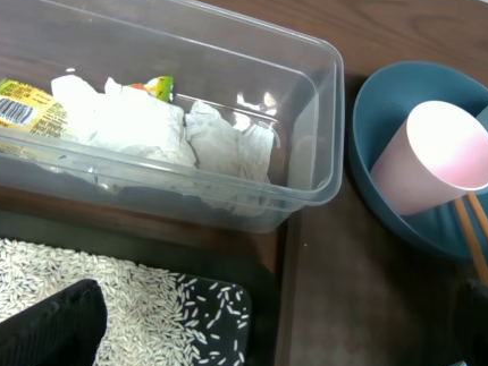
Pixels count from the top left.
Q1. How much do the fingers need to go left or right to get in line with the bowl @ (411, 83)? Answer in cm. A rough figure will do.
A1. Right: 14 cm.

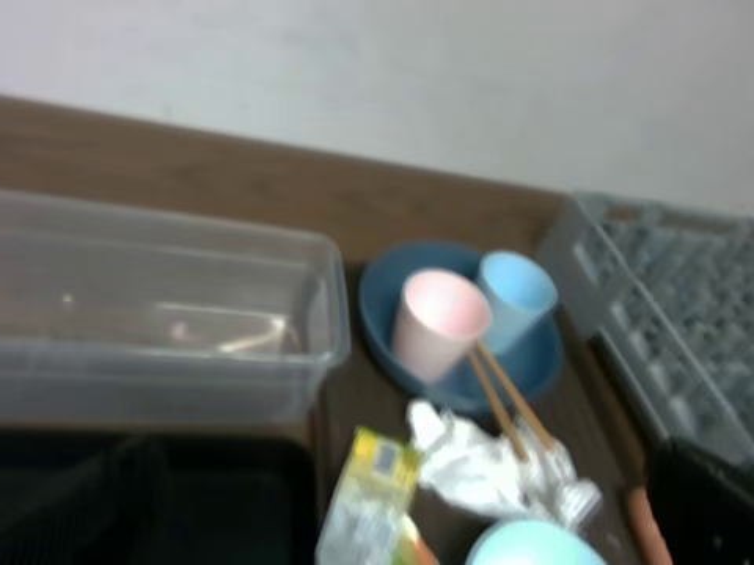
Q2. How much do the fingers need to go left or right to get in line with the bowl @ (525, 542)? Answer in cm. A rough figure will do.
A2. Right: 8 cm.

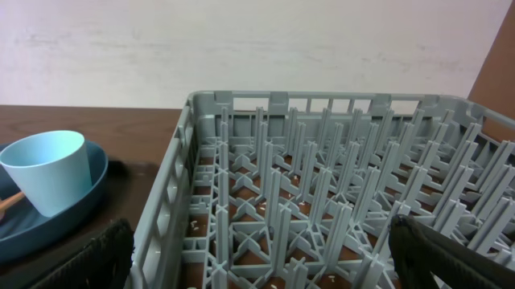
Q3. How much do the fingers need to go left or right to get in line with the light blue cup? Answer in cm. A rough figure will do.
A3. Left: 21 cm.

